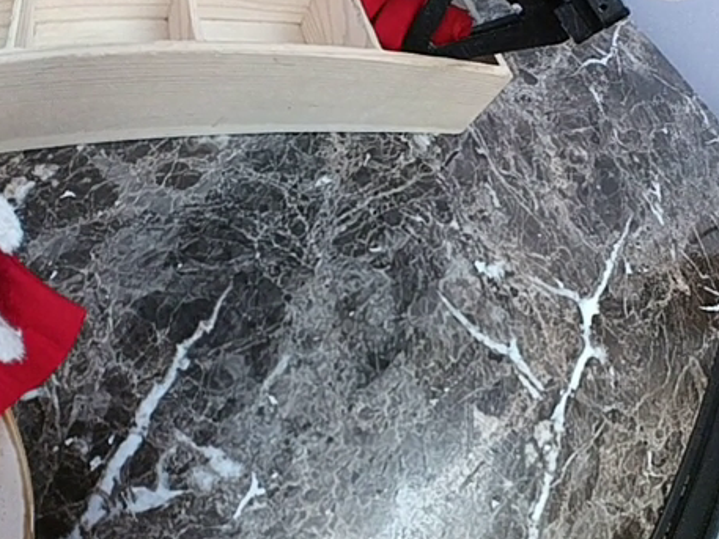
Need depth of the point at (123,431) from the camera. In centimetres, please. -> About 17.1 cm
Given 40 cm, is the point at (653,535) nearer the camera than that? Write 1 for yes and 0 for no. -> 1
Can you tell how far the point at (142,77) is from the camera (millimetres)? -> About 186 mm
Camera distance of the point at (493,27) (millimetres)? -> About 228 mm
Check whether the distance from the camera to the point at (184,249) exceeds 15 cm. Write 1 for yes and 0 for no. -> 1
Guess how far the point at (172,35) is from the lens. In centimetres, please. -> About 23.6 cm
